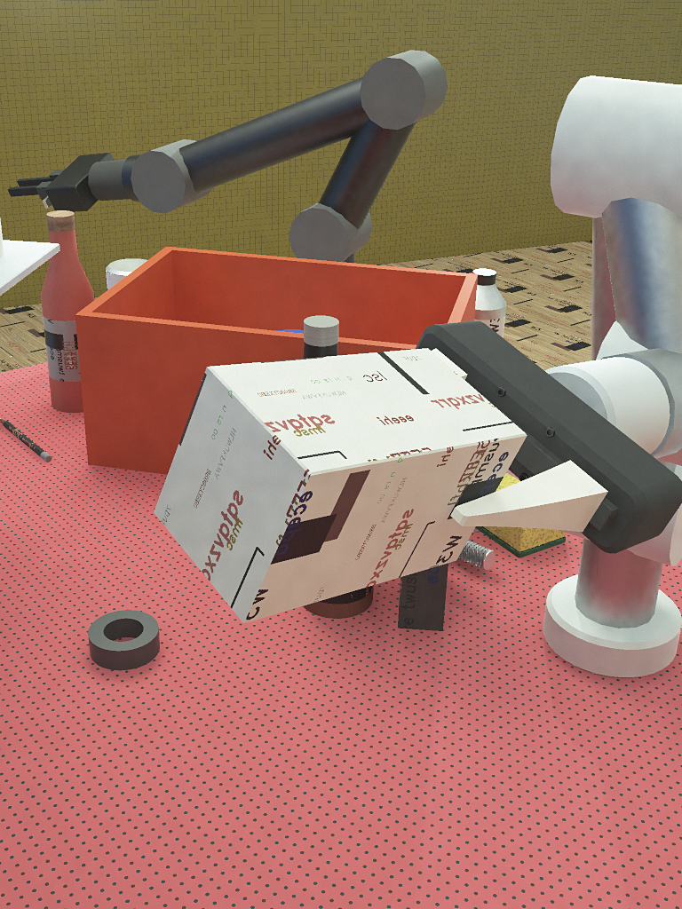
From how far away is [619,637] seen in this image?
34.25 inches

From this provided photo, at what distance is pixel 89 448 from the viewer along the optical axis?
117.8 cm

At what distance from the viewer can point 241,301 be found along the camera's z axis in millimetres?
1336

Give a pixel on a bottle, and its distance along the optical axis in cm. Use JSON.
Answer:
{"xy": [61, 311], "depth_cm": 125.0}

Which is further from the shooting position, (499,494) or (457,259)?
(457,259)

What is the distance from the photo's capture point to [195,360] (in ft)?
3.624

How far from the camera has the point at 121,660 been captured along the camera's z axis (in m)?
0.868

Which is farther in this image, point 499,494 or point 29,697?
point 29,697

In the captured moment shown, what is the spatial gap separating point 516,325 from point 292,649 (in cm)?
299.0

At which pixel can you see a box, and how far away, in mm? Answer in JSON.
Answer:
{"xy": [329, 474], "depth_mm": 392}

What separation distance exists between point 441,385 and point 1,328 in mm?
3350

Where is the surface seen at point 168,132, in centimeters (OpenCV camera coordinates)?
(-59.3, -110.6, 377.8)

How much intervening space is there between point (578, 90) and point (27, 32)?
10.535ft

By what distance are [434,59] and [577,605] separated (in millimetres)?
856

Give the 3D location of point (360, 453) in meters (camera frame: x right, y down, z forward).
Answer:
(0.007, 0.000, 0.408)

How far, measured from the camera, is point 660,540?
819 mm

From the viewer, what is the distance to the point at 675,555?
2.757 feet

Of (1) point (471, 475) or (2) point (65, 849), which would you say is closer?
(1) point (471, 475)

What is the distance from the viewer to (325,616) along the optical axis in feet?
3.098
